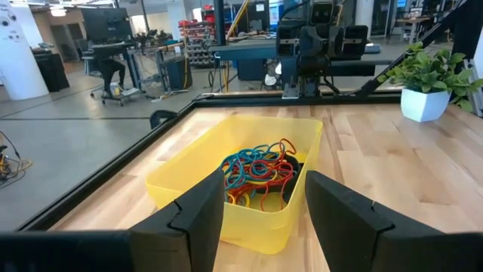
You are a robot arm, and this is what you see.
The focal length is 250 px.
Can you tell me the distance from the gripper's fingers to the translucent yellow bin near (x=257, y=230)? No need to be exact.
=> approximately 15 cm
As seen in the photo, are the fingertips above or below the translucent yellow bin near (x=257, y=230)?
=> above
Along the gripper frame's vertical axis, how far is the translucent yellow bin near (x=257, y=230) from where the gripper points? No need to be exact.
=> down by 11 cm
